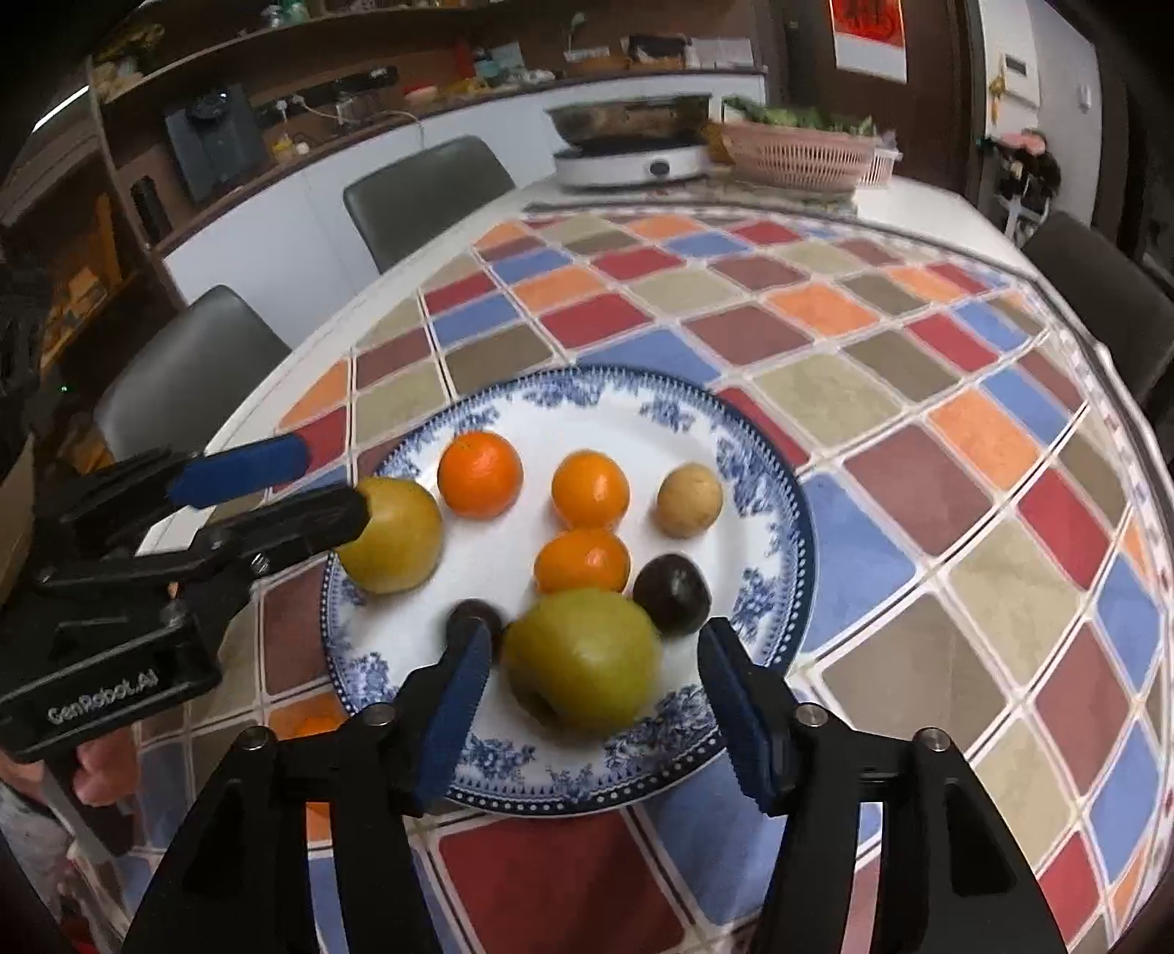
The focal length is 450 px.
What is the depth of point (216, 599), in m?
0.076
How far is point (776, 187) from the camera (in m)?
0.460
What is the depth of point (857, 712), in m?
0.129
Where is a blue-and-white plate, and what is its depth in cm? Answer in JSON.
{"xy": [650, 422], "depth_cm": 22.0}
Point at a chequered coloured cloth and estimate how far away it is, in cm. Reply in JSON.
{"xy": [927, 385], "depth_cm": 21.9}
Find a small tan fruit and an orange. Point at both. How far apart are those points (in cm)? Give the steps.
Small tan fruit: at (690, 492), depth ≈ 17.0 cm
Orange: at (478, 475), depth ≈ 18.8 cm
Gap across the image ≈ 8.6 cm
Depth gap = 18.8 − 17.0 = 1.8 cm
Straight-line distance = √(gap across the image² + depth gap²) = √(8.6² + 1.8²) = 8.8 cm
